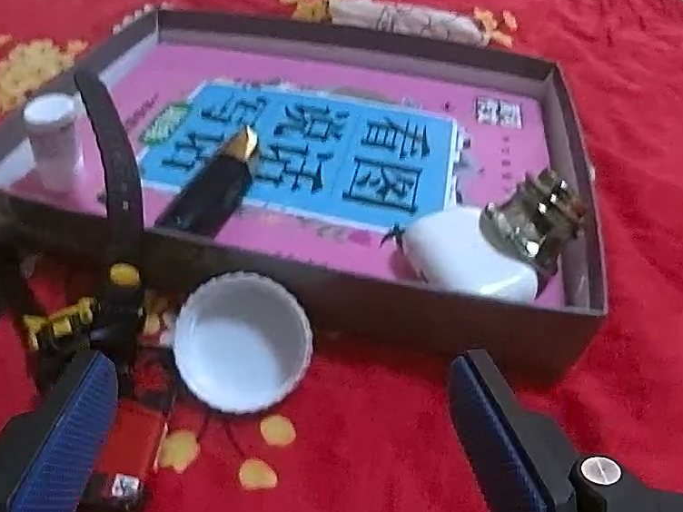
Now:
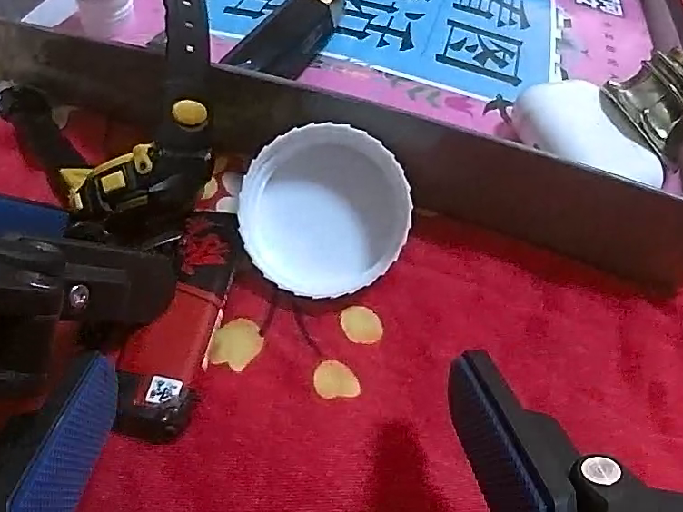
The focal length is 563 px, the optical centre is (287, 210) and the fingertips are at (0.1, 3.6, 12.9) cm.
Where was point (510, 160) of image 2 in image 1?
[392, 292]
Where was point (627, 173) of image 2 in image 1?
[495, 291]
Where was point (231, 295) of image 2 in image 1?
[174, 412]
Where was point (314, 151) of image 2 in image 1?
[232, 296]
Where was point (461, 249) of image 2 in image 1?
[360, 362]
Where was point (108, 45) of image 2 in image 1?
[62, 208]
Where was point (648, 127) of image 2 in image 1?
[519, 244]
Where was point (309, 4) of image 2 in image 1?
[228, 163]
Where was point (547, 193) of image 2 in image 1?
[427, 314]
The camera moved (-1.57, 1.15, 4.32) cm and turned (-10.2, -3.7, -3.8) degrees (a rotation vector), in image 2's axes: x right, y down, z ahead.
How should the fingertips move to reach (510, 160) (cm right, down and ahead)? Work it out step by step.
Match in image 1: (392, 292)
Lens distortion: too large to triangulate
Estimated depth ≈ 15.3 cm
Right of the camera ≈ 6.5 cm
Down from the camera ≈ -1.5 cm
Offset = (right, down, depth) - fingertips = (6.5, -1.5, 15.3) - (0.1, 3.6, 12.9) = (6.4, -5.1, 2.4) cm
Is that point where the fingertips would close? no
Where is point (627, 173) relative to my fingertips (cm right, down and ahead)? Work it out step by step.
Match in image 1: (495, 291)
Lens distortion: too large to triangulate
Estimated depth ≈ 15.6 cm
Right of the camera ≈ 10.9 cm
Down from the camera ≈ -1.2 cm
Offset = (right, down, depth) - fingertips = (10.9, -1.2, 15.6) - (0.1, 3.6, 12.9) = (10.8, -4.8, 2.7) cm
Is that point where the fingertips would close? no
